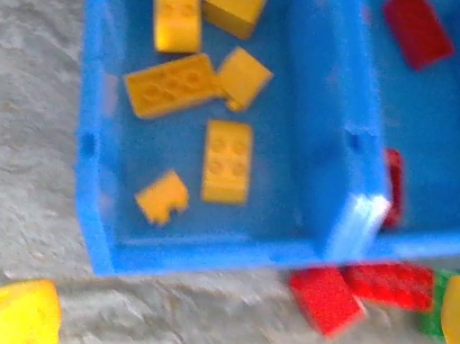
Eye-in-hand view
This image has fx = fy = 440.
- If a robot planned a grasp for the red lego at 418,30 assuming it was the size of the small yellow plastic two-stud brick at 168,195, would it underestimate or overestimate the object's width?
A) underestimate
B) overestimate
- A
- If a short strip of tape had to go all the way around its width, which is it more likely to reach around, the small yellow plastic two-stud brick at 168,195 or the red lego at 418,30?
A) the small yellow plastic two-stud brick
B) the red lego
- A
- A bar sliding in from the right side of the image would reach which one last, the small yellow plastic two-stud brick at 168,195 or the red lego at 418,30?
A) the small yellow plastic two-stud brick
B) the red lego
- A
- If the small yellow plastic two-stud brick at 168,195 is dragged toward the red lego at 418,30, which side of the small yellow plastic two-stud brick at 168,195 trails, right or left?
A) right
B) left
- B
- Suppose the wrist-camera picture is spun 180 degrees. Of the red lego at 418,30 or the small yellow plastic two-stud brick at 168,195, which ends up closer to the image's top?
A) the red lego
B) the small yellow plastic two-stud brick
- B
